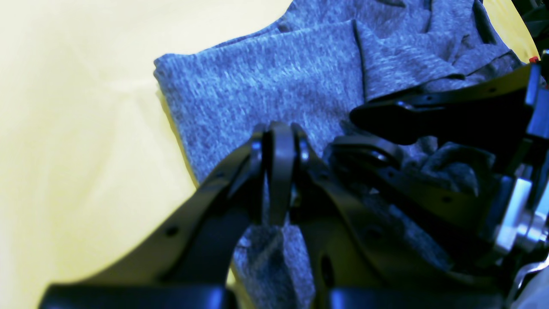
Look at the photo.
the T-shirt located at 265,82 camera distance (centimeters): 13.8
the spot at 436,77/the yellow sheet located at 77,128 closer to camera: yellow sheet located at 77,128
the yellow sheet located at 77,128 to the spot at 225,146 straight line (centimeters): 7.8
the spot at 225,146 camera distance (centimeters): 12.5
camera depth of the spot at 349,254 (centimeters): 6.2
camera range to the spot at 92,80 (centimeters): 12.6
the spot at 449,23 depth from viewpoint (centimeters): 21.4
